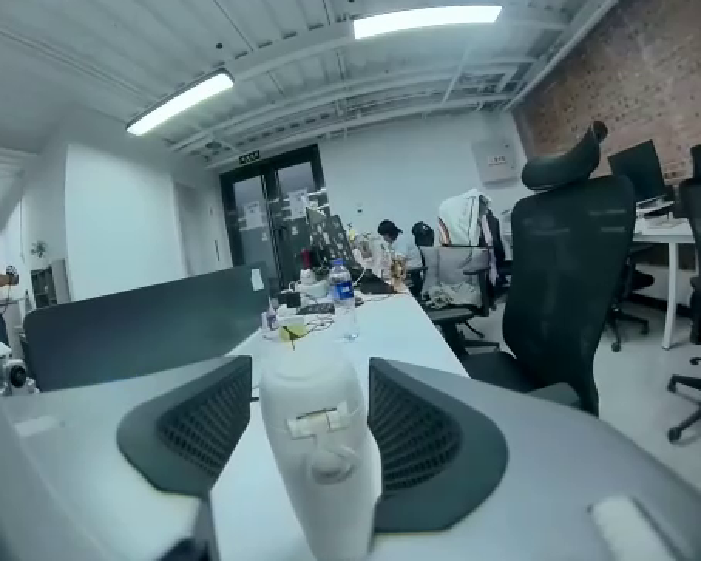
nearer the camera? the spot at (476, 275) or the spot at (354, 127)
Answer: The spot at (476, 275)
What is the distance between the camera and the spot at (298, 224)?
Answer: ~3.60m
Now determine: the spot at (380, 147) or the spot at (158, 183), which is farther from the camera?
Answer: The spot at (380, 147)
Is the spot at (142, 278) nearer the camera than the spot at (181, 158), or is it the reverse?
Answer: The spot at (142, 278)
